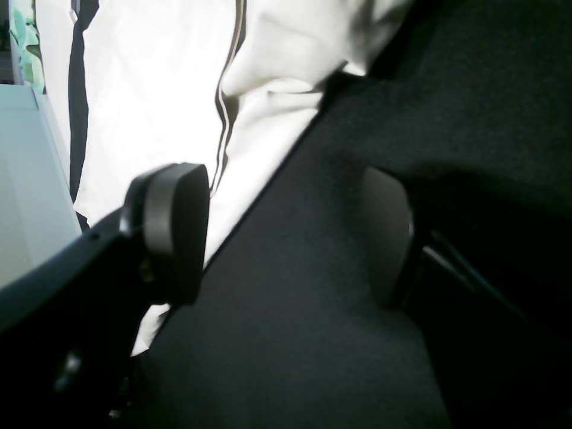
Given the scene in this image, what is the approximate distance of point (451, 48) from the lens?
0.385 ft

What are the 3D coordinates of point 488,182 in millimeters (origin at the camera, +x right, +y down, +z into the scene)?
(71, -11, 115)

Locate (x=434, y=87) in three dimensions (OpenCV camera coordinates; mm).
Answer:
(56, -48, 124)

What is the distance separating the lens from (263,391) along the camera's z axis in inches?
9.85

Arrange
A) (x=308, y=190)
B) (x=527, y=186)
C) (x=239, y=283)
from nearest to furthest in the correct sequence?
(x=527, y=186), (x=308, y=190), (x=239, y=283)

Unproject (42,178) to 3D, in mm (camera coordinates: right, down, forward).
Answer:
(-643, -95, 847)

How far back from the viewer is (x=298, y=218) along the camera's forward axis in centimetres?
19.0

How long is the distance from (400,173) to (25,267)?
2.967 feet

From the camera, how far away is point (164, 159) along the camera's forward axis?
317mm

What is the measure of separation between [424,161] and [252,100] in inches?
3.94

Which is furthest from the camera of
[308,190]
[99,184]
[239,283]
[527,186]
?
[99,184]

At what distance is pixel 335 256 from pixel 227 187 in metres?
0.10

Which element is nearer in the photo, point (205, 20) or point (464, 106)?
point (464, 106)

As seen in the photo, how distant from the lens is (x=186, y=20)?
0.24 metres

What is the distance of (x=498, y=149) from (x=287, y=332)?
0.528 ft

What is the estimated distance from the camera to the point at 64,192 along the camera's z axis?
849 millimetres

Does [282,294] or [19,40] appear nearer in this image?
[282,294]

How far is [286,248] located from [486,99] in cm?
12.8

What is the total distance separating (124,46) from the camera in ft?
1.13

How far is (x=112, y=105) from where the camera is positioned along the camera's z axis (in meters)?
0.41

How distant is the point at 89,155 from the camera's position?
54.9cm
